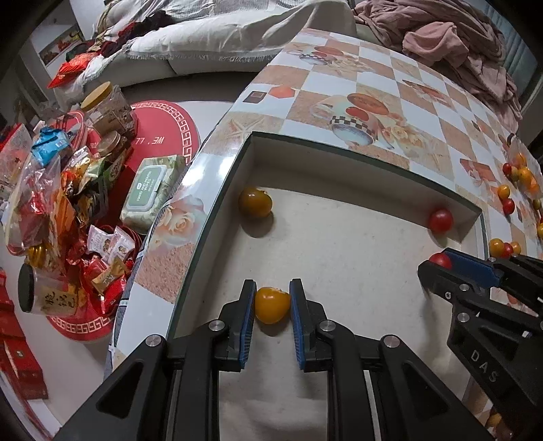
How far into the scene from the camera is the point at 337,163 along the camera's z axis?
141 mm

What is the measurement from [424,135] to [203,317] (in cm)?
29.1

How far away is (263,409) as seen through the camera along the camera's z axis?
0.099 m

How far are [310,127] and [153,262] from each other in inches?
7.21

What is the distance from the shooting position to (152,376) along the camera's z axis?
0.045 meters

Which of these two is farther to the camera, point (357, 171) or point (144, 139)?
point (144, 139)

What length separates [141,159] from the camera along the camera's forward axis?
0.427 metres

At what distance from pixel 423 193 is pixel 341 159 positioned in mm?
73

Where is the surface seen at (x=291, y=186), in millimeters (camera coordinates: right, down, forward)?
(14, -35, 157)

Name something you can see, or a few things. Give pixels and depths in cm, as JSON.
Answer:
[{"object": "yellow tomato", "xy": [271, 305], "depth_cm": 10.8}, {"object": "shallow white box", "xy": [339, 176], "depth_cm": 15.0}]

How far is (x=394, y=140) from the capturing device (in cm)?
17.8

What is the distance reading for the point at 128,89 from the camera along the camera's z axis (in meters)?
1.153

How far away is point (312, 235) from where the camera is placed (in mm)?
142

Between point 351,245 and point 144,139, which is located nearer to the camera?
point 351,245

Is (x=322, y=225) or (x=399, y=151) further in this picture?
(x=399, y=151)

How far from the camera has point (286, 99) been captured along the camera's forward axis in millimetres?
199

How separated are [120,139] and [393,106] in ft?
1.901

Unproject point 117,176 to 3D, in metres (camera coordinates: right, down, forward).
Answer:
(-0.320, -0.114, 0.331)
